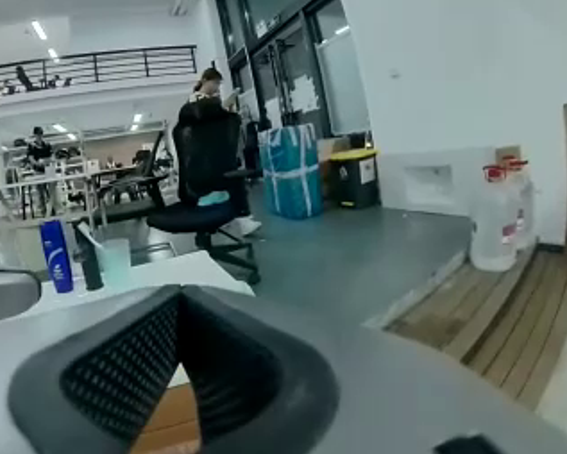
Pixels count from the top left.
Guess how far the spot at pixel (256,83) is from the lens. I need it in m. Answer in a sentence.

In this image, the depth of the spot at pixel (256,83) is roughly 4.36 m.

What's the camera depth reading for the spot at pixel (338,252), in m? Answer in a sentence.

The spot at pixel (338,252) lies at roughly 1.89 m from the camera.

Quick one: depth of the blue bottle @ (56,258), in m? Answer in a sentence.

Measured from the camera, the blue bottle @ (56,258) is 0.48 m away.

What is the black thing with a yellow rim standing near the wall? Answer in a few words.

A trash bin

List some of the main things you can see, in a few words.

Office chair, person, bin, bottles, desks, railing, wooden step

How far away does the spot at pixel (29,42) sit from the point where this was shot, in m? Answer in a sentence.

The camera is separated from the spot at pixel (29,42) by 3.06 m.

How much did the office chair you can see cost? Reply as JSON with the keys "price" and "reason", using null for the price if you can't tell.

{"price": null, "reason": "The photo doesn't show what the chair cost."}

